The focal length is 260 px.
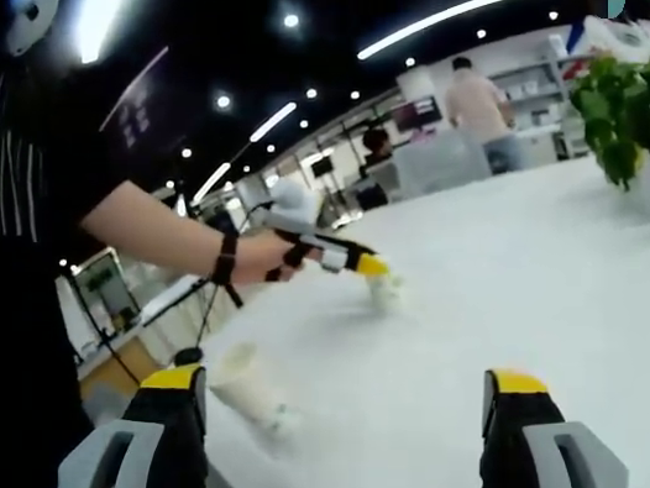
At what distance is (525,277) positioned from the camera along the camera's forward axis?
29.4 cm

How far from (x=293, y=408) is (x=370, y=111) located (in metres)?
5.804

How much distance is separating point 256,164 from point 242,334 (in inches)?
227.71

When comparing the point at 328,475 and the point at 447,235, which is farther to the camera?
the point at 447,235

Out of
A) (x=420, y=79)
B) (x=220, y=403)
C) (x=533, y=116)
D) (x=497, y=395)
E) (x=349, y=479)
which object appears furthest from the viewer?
(x=420, y=79)

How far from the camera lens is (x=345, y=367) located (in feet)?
1.054

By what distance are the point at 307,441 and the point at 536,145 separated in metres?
2.881

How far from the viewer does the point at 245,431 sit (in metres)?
0.266

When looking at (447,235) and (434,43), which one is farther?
(434,43)

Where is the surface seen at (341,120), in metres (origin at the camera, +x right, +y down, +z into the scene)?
(0.327, -2.683, 5.242)

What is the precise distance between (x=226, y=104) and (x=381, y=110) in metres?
3.399

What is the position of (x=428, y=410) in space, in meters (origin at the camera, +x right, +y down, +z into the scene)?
(0.096, 0.158, 0.198)

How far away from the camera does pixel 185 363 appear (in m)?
0.523

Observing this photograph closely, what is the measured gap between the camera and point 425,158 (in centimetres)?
111.6

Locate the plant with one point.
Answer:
(638, 116)

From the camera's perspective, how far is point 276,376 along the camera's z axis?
36.7cm

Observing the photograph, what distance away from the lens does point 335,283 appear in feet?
2.057

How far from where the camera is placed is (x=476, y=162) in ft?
3.193
